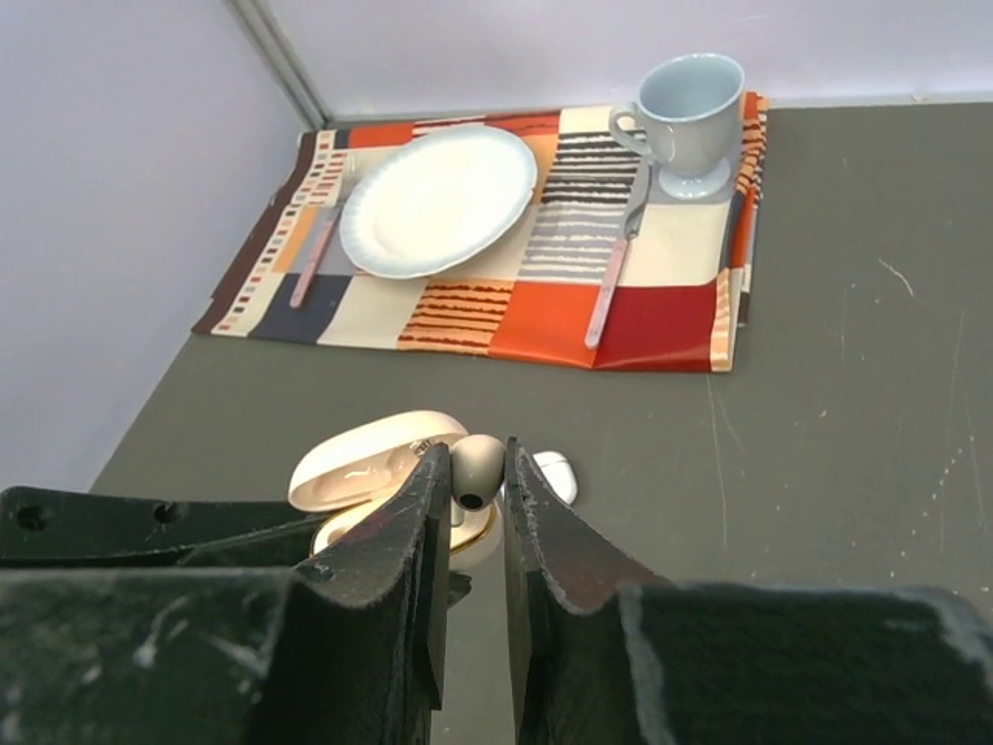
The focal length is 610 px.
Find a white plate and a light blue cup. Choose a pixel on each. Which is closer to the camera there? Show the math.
White plate: at (453, 190), depth: about 64.0 cm
Light blue cup: at (688, 107), depth: about 52.7 cm
Depths: 52.7 < 64.0
Closer: light blue cup
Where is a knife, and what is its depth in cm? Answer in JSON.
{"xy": [643, 179], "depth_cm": 58.3}
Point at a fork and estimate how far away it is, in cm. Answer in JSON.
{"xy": [349, 169], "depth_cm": 73.8}
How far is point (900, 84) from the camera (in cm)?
56.2
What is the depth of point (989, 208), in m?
0.466
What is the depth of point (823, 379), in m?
0.435
